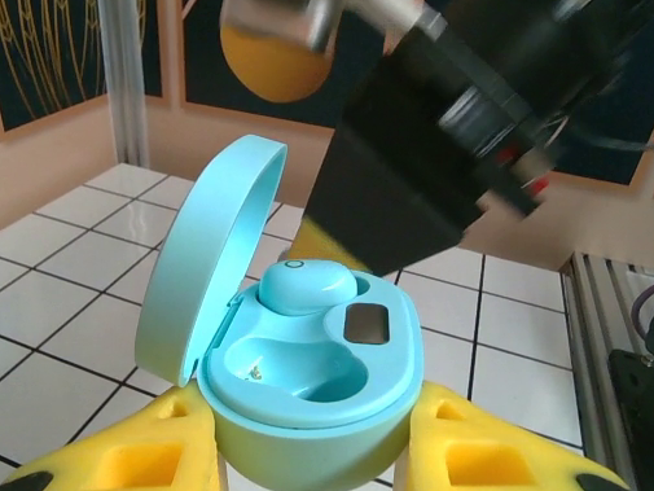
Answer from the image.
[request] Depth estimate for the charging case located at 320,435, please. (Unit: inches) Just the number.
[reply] 3
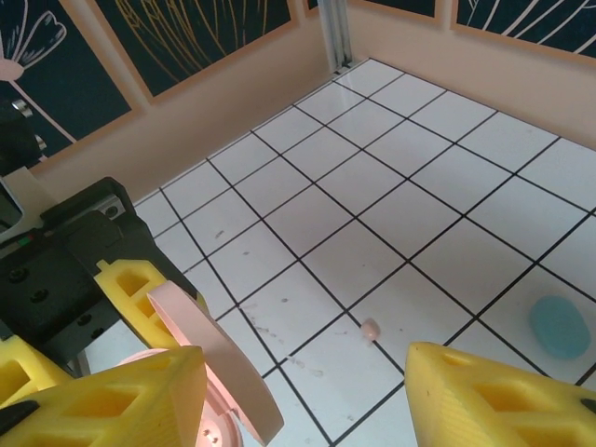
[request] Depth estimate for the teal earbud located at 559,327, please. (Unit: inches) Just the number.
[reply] 14
